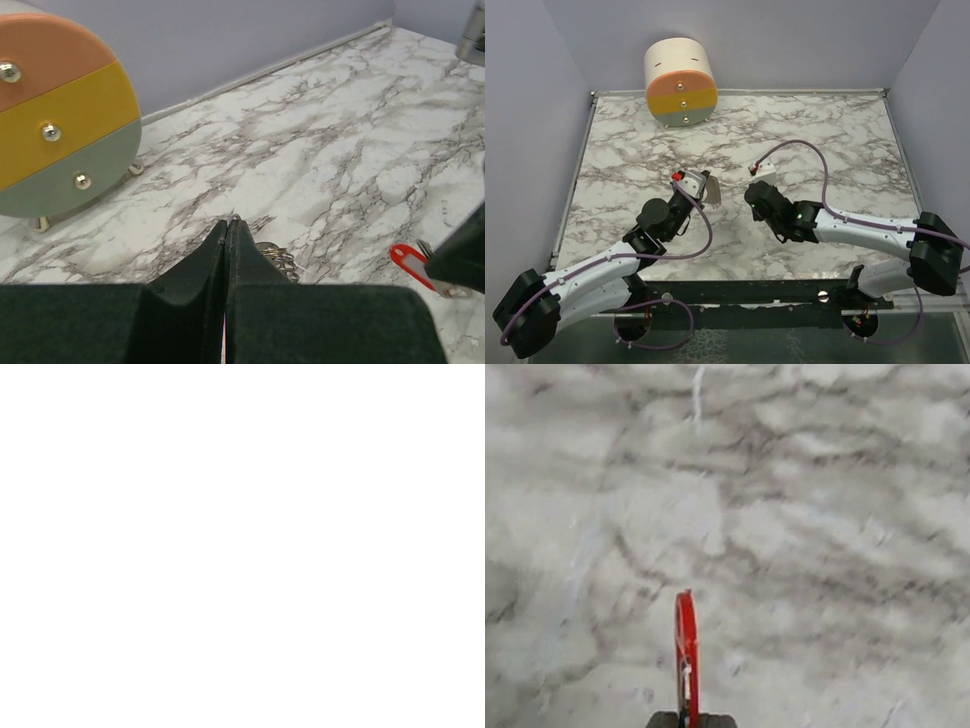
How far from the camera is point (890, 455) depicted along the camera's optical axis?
0.874ft

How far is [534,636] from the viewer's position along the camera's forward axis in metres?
0.25

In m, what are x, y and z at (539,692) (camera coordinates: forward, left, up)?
(0.250, 0.066, -0.051)

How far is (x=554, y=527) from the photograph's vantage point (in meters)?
0.26

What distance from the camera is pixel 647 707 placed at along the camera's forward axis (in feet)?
0.82

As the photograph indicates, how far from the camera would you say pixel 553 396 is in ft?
0.89

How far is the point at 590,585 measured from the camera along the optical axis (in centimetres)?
25.8

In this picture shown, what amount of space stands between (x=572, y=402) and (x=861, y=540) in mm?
115

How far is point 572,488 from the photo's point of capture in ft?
0.87

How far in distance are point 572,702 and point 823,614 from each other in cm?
9.3

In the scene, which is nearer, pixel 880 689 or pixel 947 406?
pixel 880 689

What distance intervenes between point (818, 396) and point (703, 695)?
11.5cm

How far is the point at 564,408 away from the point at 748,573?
9.0cm

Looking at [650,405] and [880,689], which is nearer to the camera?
[880,689]

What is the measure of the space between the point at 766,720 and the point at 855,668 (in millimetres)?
36

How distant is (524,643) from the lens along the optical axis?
254 mm

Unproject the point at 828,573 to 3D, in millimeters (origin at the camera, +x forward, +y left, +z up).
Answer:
(258, -35, -10)

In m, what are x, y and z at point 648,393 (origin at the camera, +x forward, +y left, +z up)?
(0.272, 0.029, 0.054)

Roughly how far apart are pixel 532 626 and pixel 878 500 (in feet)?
0.43

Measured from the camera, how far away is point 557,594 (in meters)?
0.26
